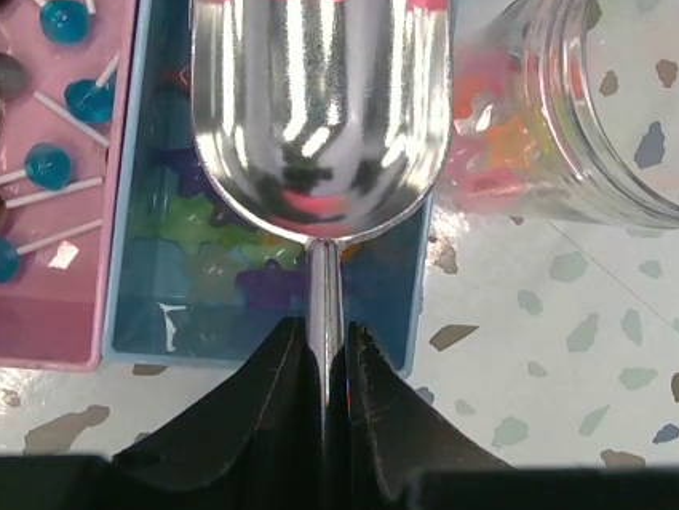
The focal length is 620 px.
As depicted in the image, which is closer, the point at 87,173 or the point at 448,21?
the point at 448,21

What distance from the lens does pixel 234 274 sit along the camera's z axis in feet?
0.688

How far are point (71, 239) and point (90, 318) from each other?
32 mm

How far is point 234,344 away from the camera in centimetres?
17.2

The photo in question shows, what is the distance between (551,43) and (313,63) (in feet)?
0.158

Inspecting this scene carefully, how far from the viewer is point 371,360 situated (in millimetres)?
121

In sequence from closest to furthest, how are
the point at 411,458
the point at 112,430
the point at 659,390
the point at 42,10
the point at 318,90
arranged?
the point at 411,458
the point at 318,90
the point at 42,10
the point at 112,430
the point at 659,390

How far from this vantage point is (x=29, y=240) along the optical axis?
20.5 centimetres

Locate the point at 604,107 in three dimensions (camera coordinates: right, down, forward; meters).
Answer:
(0.100, -0.055, 0.229)

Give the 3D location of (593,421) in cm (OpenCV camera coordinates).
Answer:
(9.9, 6.4, 24.0)

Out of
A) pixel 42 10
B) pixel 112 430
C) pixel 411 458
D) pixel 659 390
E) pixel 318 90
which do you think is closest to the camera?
pixel 411 458

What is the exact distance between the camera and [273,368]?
0.113 metres

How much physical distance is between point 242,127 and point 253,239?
0.259 ft

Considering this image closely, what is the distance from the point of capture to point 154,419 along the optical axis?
220 millimetres

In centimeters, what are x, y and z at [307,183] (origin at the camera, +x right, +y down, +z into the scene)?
(-0.7, -1.5, 13.2)

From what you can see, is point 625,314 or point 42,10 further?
point 625,314

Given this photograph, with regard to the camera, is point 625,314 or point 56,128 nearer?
point 56,128

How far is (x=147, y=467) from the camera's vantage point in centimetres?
6.9

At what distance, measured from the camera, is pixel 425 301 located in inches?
8.97

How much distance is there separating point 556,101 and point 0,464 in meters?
0.108

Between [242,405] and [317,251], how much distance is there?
0.145 feet

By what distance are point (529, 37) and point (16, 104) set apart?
0.531 feet

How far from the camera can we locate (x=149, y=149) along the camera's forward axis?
170 mm
